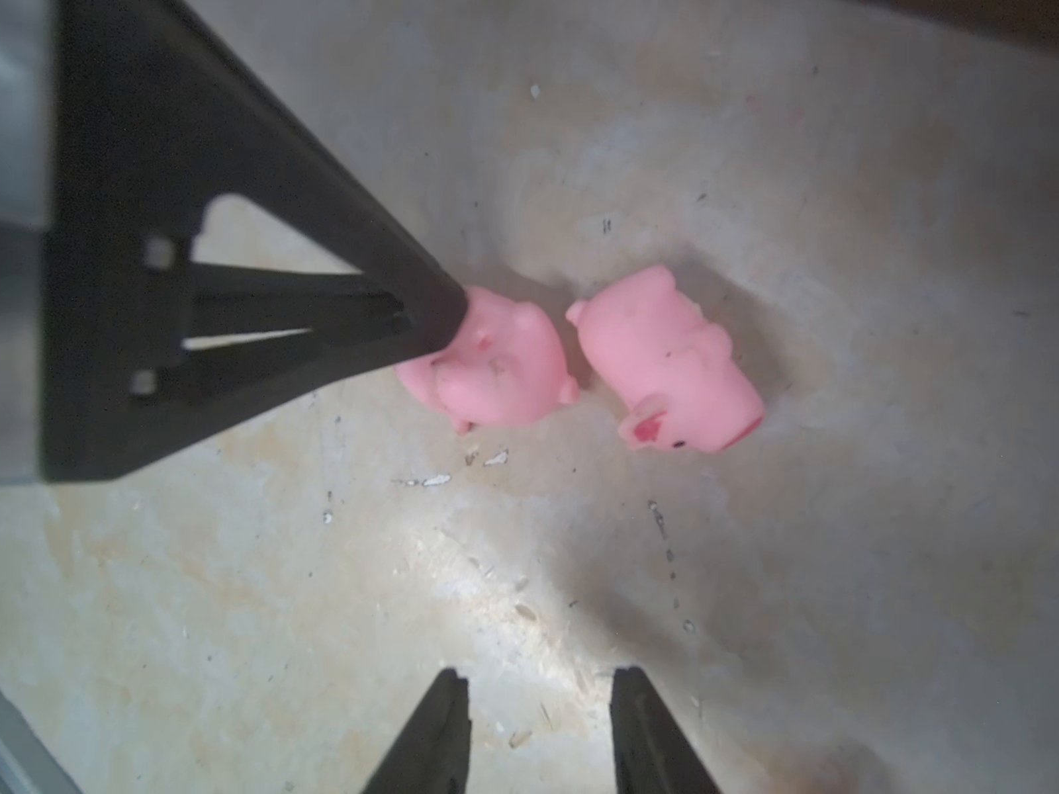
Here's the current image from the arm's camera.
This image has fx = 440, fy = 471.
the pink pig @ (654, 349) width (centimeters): 2.8
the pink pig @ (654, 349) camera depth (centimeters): 10.5
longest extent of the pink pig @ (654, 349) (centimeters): 4.4
